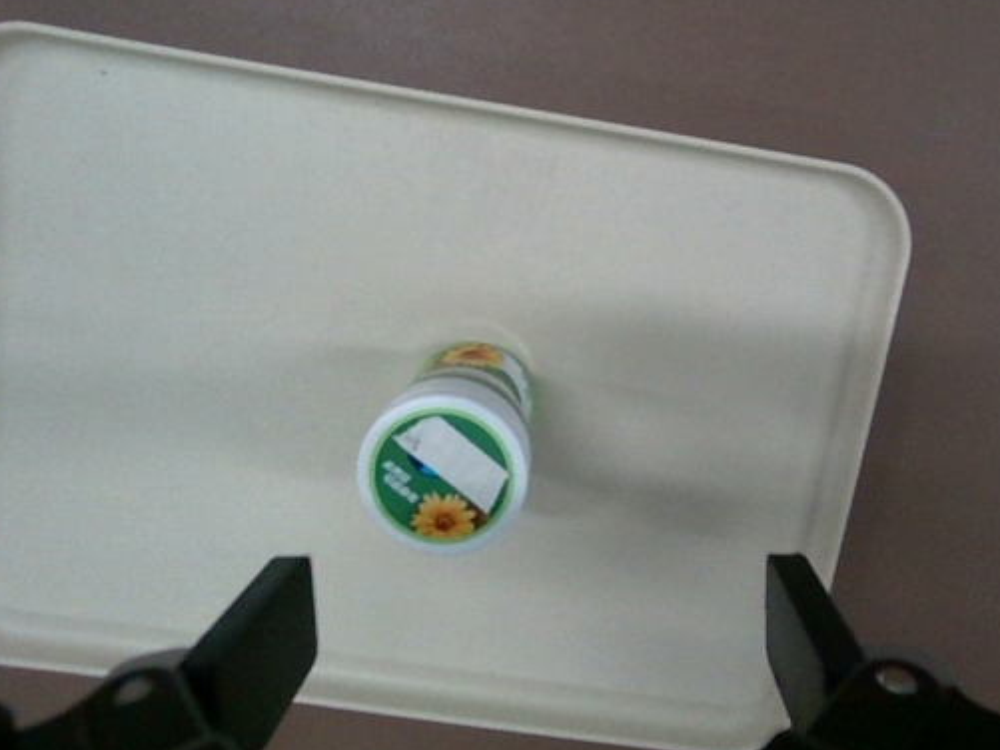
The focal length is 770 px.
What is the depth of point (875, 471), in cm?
33.8
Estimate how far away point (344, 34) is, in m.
0.301
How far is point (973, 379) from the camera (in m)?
0.333
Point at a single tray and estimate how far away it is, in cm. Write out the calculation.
Position in the image: (124, 216)
Endpoints: (331, 707), (438, 96)
Size in the image = sqrt((438 - 331)^2 + (707 - 96)^2) = 620 px
Real size: about 27.2 cm
Distance from the camera = focal length * real size / size in the image = 770 * 27.2 / 620 = 33.8 cm
